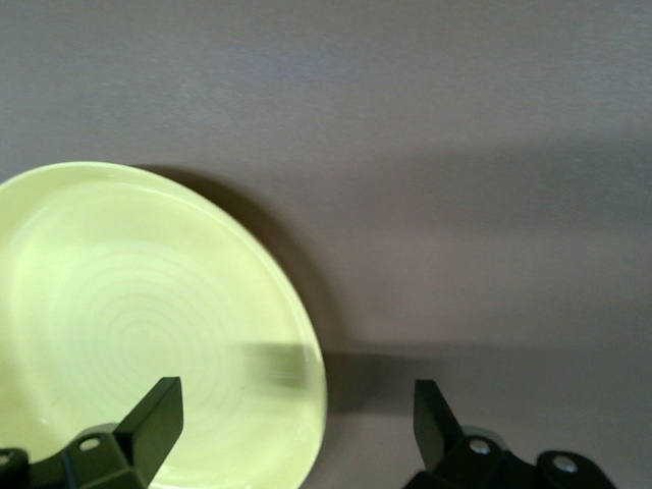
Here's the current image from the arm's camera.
Q: Camera distance of the yellow plate at (133, 326) in centimeters? Number only.
A: 18.4
Q: I want to know how far the spot at pixel (511, 25) is from the camera. Report lengths in centimeters. Number only.
A: 12.8
Q: Who's farther from the camera here, the spot at pixel (36, 68) or the spot at pixel (603, 191)?
A: spot at pixel (36, 68)
Q: How far is the spot at pixel (542, 345) from me, looking through this camera in centimeters? Number only.
A: 15.4
